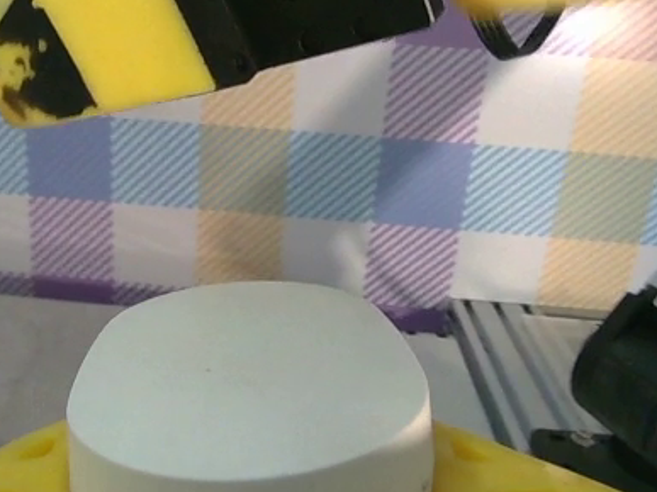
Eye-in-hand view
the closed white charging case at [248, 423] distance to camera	6cm.
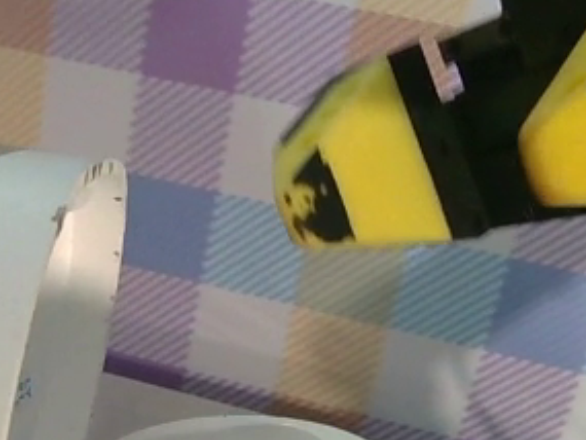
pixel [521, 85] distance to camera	24cm.
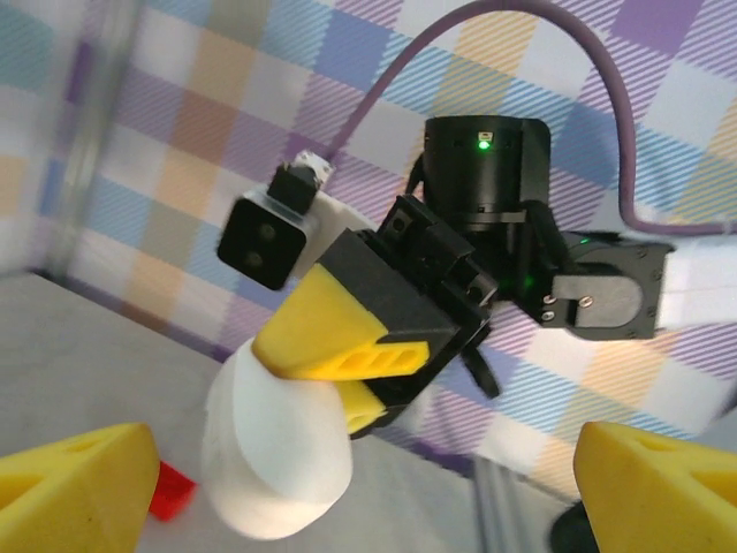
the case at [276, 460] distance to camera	12cm.
